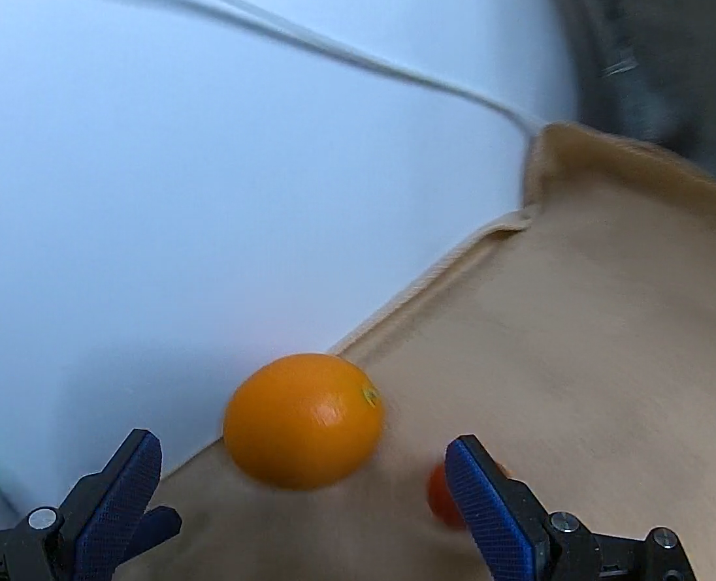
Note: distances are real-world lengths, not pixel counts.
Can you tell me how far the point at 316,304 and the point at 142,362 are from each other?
0.092m

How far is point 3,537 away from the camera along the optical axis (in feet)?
0.155

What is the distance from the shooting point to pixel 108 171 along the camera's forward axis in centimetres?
12.6

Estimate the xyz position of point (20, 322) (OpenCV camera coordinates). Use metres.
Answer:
(-0.152, 0.011, 0.136)

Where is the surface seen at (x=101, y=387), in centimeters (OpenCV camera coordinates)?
(-13.1, 4.8, 17.3)

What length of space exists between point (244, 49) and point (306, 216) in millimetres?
76

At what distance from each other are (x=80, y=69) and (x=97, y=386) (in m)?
0.153

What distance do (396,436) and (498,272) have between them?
9.5 centimetres

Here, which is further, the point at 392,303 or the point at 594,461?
the point at 392,303

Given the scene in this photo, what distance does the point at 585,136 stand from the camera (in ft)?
0.540

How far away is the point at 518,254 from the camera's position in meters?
0.197

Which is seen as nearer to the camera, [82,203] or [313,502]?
[82,203]

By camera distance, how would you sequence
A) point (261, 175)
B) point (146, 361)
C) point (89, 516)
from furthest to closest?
point (146, 361), point (261, 175), point (89, 516)

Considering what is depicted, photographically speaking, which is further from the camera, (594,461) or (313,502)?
(313,502)

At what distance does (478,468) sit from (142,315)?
150mm

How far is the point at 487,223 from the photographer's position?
21.1cm

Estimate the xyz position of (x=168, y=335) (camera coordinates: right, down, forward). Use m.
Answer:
(-0.089, 0.020, 0.174)

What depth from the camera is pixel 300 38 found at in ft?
0.425

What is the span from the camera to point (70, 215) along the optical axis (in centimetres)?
12.6

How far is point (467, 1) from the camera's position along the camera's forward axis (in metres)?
0.142

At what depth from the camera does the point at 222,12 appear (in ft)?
0.370

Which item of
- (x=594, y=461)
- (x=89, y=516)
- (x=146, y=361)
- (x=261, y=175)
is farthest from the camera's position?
(x=146, y=361)

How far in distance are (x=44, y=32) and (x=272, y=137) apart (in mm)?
100
